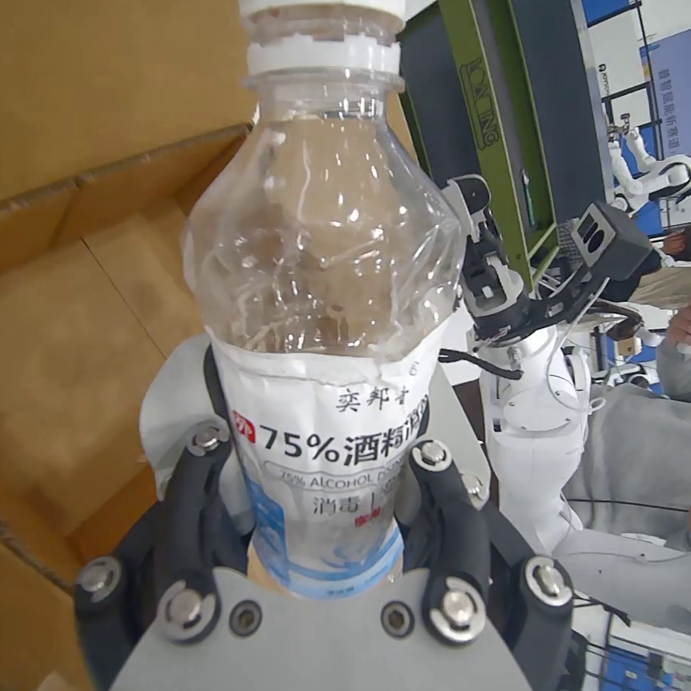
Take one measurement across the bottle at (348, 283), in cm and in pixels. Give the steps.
True size ≈ 6.0 cm
Endpoints: (187, 283), (457, 283)
Size in pixels = 457 - 187 = 270 px
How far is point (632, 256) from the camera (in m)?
0.252
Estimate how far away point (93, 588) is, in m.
0.066
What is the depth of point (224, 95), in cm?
24.5
